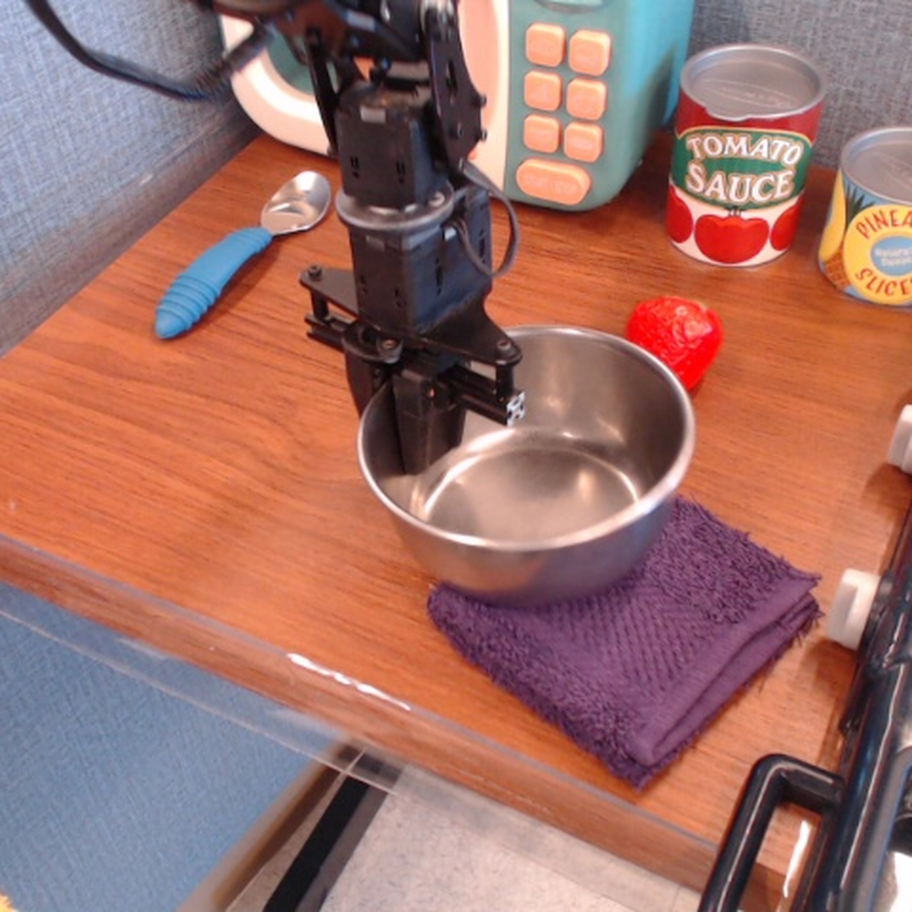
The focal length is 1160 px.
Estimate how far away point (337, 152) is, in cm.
39.2
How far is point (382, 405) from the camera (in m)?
0.45
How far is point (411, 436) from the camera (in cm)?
43.0
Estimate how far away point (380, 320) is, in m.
0.41
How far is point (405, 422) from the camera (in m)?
0.43
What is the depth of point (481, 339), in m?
0.40
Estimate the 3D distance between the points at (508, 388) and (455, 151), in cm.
8.3
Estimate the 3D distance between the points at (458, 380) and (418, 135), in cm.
8.9
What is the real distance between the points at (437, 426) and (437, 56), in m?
0.14
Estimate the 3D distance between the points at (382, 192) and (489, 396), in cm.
7.8
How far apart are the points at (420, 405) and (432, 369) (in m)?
0.01
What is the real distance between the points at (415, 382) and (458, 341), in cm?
2.4
